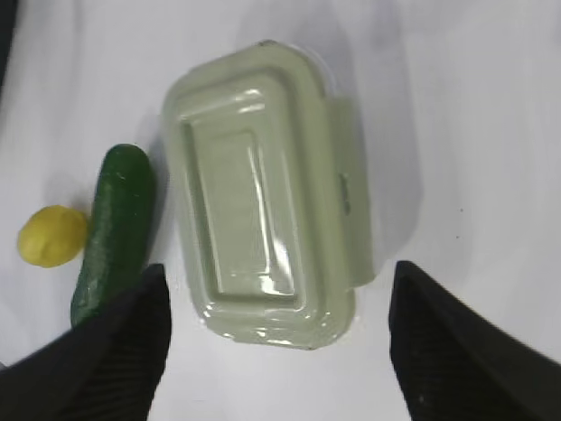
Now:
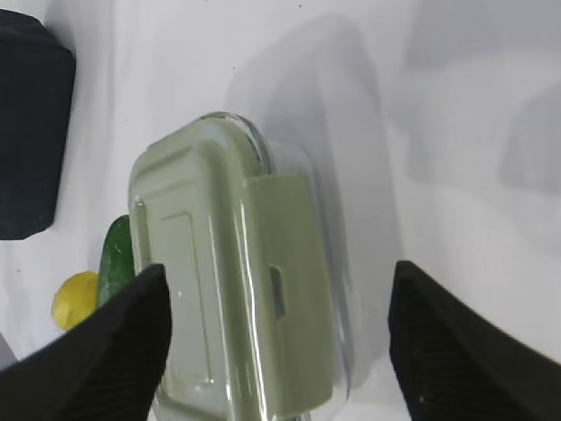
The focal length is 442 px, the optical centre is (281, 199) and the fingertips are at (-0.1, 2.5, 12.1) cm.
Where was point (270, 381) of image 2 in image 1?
[340, 261]
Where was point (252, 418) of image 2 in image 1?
[324, 290]
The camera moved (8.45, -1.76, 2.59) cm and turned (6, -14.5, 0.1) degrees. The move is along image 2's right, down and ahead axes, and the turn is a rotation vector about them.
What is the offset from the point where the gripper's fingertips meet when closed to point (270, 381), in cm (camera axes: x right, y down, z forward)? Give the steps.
Same point in image 1: (340, 261)
Lens distortion: small
With the camera's turn undone = (340, 261) rotated by (-6, 14.5, -0.1) degrees = (463, 315)
Disparity in x = 463 - 270 = 193 px
Pixels from centre = 463 - 281 = 182 px
Depth = (focal length * move right - pixels from centre * move ahead) / disparity = (442 * 8.45 - 182 * 2.59) / 193 = (3734.9 - 471.38) / 193 = 3263.52 / 193 = 16.9 cm
Right of the camera = (x - centre x) * depth / focal length = (270 - 281) * 16.9 / 442 = -0.4 cm
Down from the camera = (y - centre y) * depth / focal length = (381 - 199) * 16.9 / 442 = 7.0 cm
From the fingertips = (right, down, depth) - fingertips = (-0.4, 7.0, 16.9) - (-0.1, 2.5, 12.1) = (-0.3, 4.5, 4.8) cm
Is that point where the fingertips would close? no
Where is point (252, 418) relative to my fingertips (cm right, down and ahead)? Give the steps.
Same point in image 1: (324, 290)
Lens distortion: small
With the camera's turn undone = (324, 290) rotated by (-6, 14.5, -0.1) degrees = (446, 347)
Disparity in x = 446 - 252 = 194 px
Pixels from centre = 446 - 281 = 165 px
Depth = (focal length * move right - pixels from centre * move ahead) / disparity = (442 * 8.45 - 165 * 2.59) / 194 = (3734.9 - 427.35) / 194 = 3307.55 / 194 = 17.0 cm
Right of the camera = (x - centre x) * depth / focal length = (252 - 281) * 17.0 / 442 = -1.1 cm
Down from the camera = (y - centre y) * depth / focal length = (418 - 199) * 17.0 / 442 = 8.4 cm
From the fingertips = (right, down, depth) - fingertips = (-1.1, 8.4, 17.0) - (-0.1, 2.5, 12.1) = (-1.0, 5.9, 4.9) cm
Is that point where the fingertips would close? no
